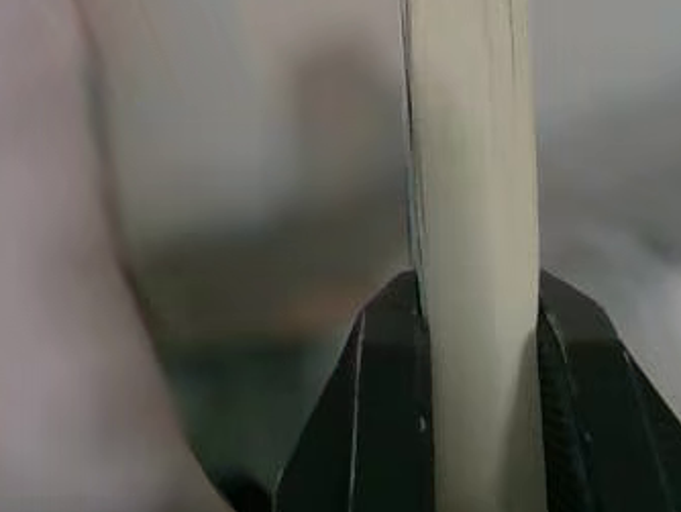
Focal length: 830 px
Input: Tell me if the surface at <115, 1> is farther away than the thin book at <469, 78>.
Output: Yep
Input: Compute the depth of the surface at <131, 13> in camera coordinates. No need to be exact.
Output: It's 31 cm away.
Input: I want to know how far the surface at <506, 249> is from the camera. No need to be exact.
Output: Roughly 9 cm.
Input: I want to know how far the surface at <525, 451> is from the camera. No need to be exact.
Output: The depth is 8 cm.
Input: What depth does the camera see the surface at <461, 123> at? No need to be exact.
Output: It's about 10 cm away.
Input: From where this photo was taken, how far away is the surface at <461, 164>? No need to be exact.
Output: 9 cm or so.
